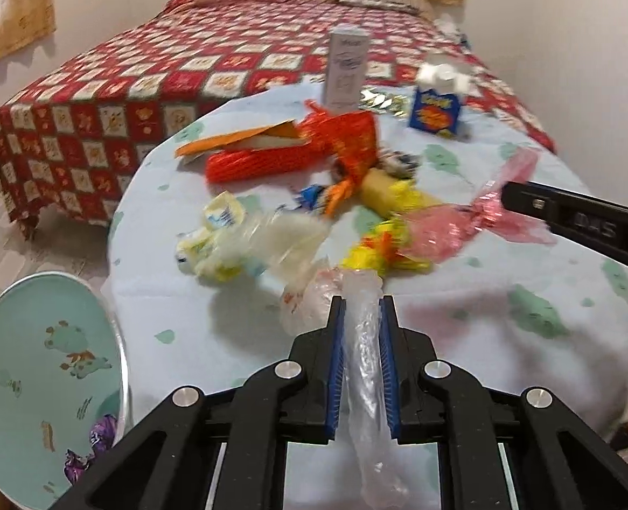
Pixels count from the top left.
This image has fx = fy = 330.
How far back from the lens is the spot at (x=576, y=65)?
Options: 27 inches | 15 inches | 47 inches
47 inches
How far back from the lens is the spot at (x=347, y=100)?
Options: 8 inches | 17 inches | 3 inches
17 inches
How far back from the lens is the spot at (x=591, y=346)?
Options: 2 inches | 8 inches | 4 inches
8 inches
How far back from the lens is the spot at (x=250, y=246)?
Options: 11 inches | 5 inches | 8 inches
8 inches
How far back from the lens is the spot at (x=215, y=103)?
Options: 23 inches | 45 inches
23 inches
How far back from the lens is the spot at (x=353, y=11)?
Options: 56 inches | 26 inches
56 inches
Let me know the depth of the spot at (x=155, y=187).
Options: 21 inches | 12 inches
12 inches
